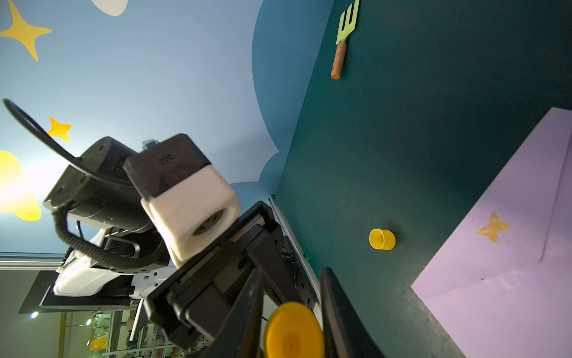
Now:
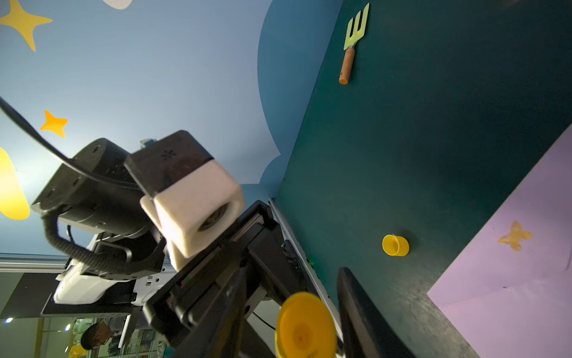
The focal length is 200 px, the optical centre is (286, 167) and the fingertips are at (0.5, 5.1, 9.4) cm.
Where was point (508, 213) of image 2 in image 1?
[487, 205]
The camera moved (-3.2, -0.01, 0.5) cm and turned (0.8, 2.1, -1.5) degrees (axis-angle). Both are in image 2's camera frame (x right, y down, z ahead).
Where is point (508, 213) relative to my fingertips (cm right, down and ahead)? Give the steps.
Match in image 1: (487, 205)
Lens distortion: small
Without the rotation = (487, 205) rotated by (-0.8, -2.1, 1.5) degrees = (472, 212)
Disparity in x = 472 - 508 = -36 px
Pixels from centre = 472 - 286 = 186 px
Depth = (focal length * move right - pixels from centre * move ahead) / disparity = (200 * (-3.2) - 186 * 0.5) / (-36) = (-640 - 93) / (-36) = -733 / (-36) = 20.4 cm
Right of the camera: about 22.7 cm
Down from the camera: about 4.5 cm
From the fingertips = (right, down, depth) - fingertips = (22.7, 4.5, 20.4) - (0.5, 5.1, 9.4) = (22.2, -0.6, 11.0) cm
If I closed now, would that point be between the fingertips? no
